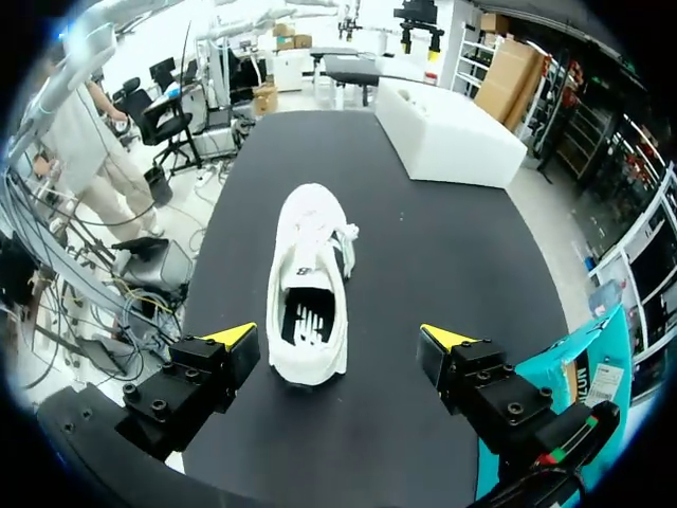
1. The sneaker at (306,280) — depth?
Approx. 0.205 m.
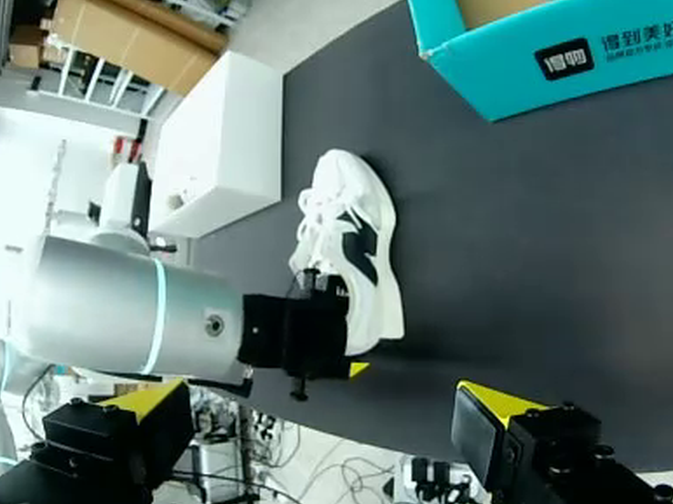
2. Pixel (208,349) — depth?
Approx. 0.273 m.
